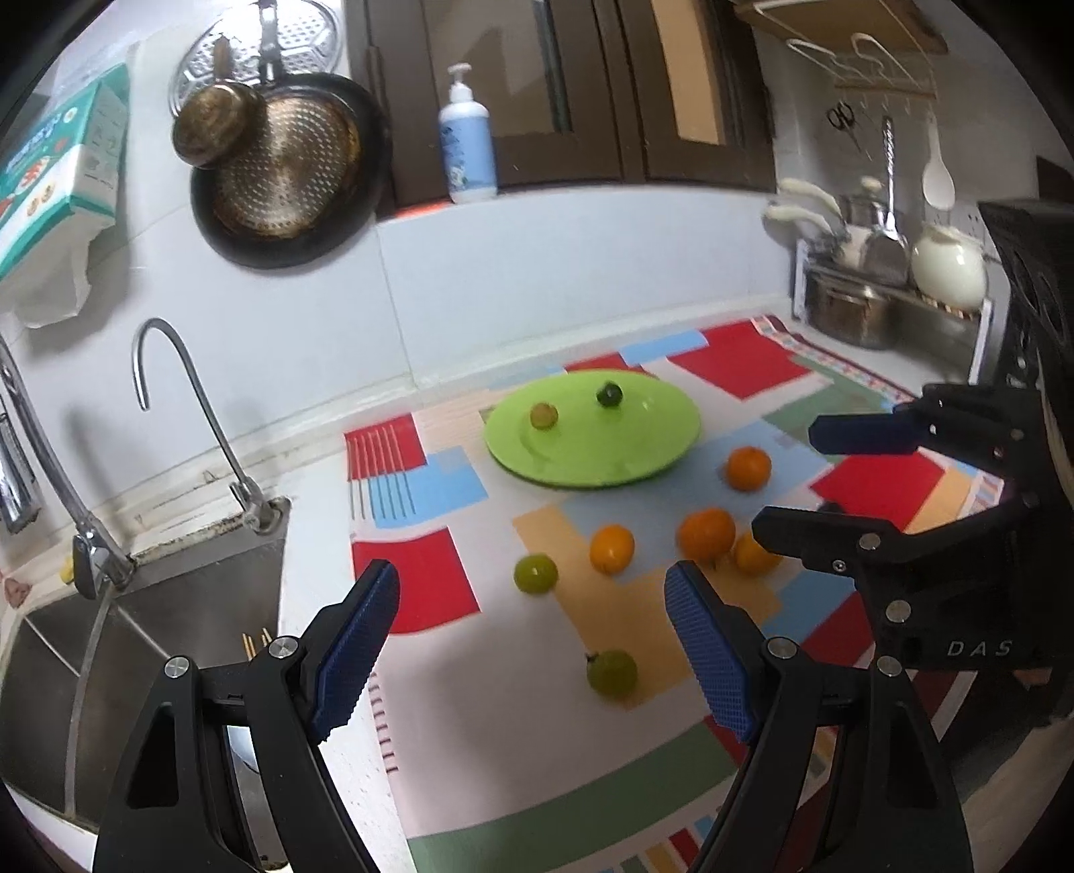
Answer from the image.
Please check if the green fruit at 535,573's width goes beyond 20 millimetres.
Yes
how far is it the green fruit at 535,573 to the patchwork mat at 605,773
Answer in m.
About 0.136 metres
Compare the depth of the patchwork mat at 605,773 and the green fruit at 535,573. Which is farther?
The green fruit
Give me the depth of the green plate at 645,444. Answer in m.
About 0.389 metres
